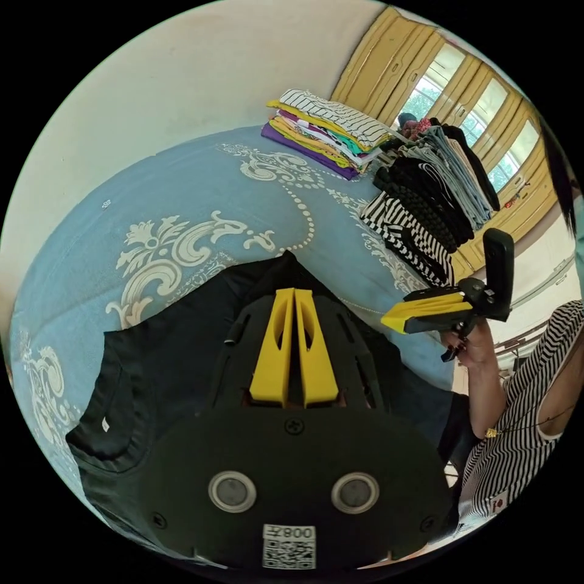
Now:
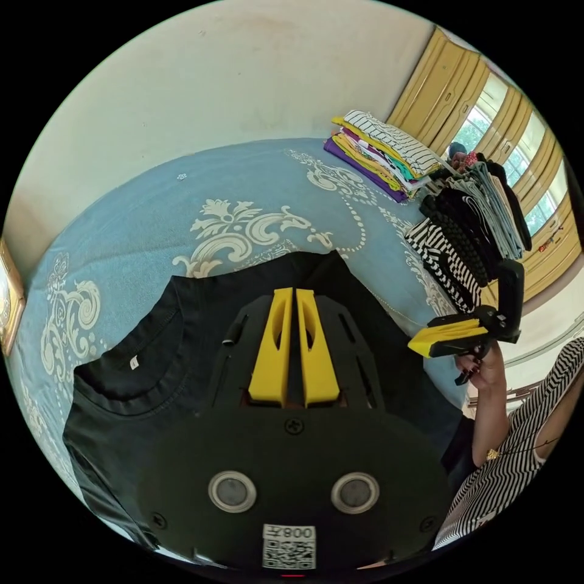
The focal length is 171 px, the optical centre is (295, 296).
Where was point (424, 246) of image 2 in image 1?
[384, 224]
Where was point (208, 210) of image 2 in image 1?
[132, 237]
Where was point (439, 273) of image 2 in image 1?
[404, 250]
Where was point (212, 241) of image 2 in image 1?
[138, 276]
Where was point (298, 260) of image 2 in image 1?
[232, 277]
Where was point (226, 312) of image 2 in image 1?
[166, 358]
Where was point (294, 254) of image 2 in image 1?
[229, 270]
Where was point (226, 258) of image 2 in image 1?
[155, 293]
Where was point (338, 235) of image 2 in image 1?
[281, 231]
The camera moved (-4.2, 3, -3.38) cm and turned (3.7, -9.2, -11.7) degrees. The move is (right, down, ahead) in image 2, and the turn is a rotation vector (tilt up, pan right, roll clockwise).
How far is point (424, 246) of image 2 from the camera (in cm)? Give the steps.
Same point in image 1: (384, 224)
Lens distortion: too large to triangulate
Depth by eye ≈ 35.5 cm
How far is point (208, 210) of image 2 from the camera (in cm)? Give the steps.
Same point in image 1: (132, 237)
Lens distortion: too large to triangulate
Depth by eye ≈ 25.7 cm
